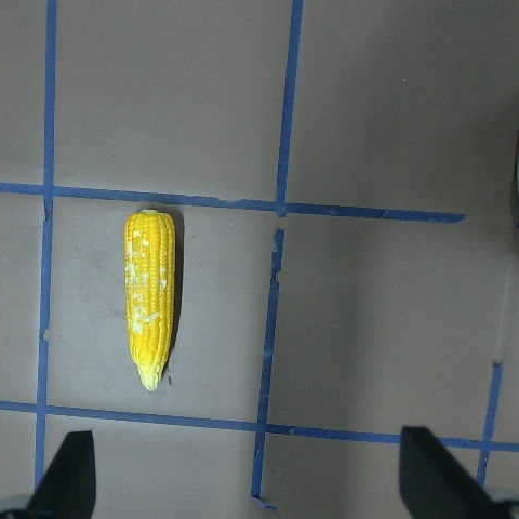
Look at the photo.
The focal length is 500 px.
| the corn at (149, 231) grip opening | 0.047 metres |
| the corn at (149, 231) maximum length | 0.184 metres |
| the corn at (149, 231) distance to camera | 0.480 metres |
